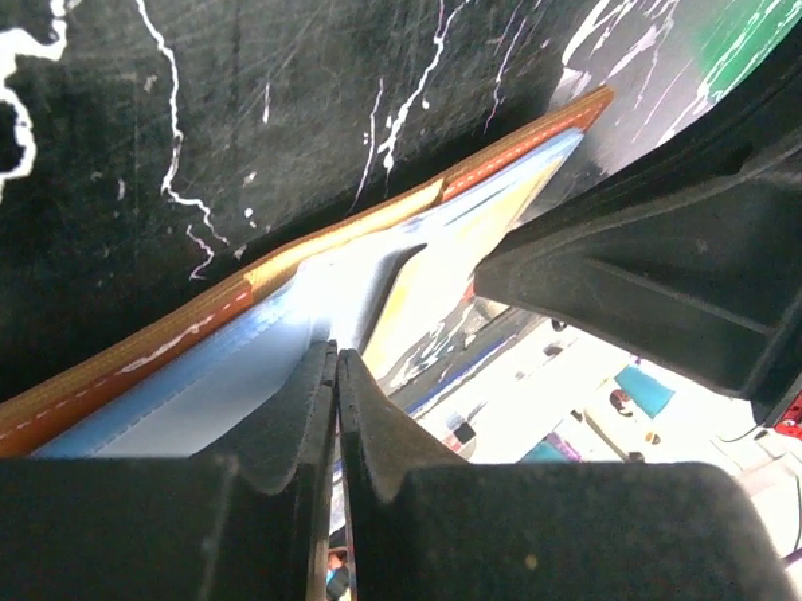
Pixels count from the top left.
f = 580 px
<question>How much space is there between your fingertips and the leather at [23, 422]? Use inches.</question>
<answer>3.2 inches</answer>
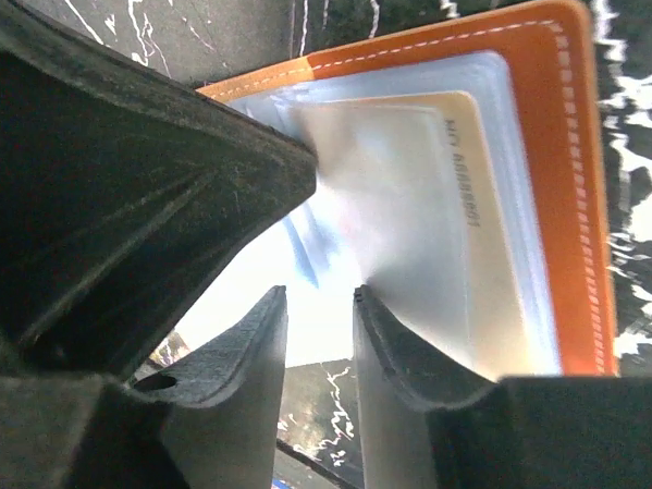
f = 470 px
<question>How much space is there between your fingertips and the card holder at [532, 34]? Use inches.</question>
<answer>3.7 inches</answer>
